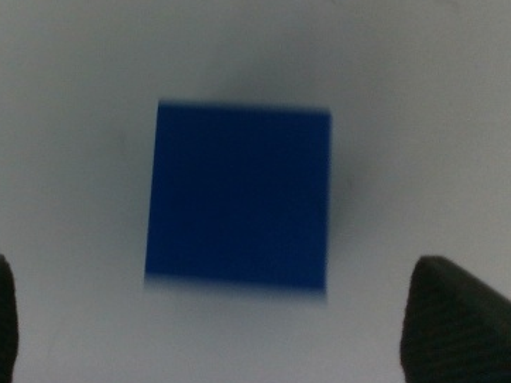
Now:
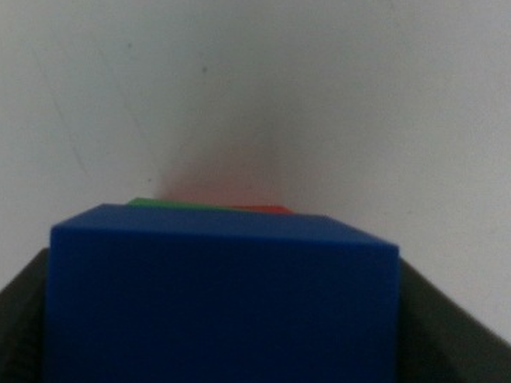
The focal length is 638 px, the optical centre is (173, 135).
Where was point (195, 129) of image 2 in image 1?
out of view
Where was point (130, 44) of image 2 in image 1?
out of view
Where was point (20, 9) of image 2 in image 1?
out of view
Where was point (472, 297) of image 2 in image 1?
out of view
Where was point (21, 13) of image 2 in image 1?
out of view
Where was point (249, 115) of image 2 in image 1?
out of view
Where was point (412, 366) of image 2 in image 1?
on the gripper
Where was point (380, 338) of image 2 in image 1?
on the gripper
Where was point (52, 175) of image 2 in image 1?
out of view
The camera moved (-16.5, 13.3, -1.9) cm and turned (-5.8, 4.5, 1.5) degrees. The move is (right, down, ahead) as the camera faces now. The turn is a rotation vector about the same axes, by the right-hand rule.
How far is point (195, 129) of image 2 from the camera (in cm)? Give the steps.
In image 1: out of view, so can't triangulate
Depth ≈ 24.8 cm
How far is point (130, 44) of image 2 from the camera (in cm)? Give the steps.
In image 1: out of view, so can't triangulate
Depth ≈ 24.9 cm
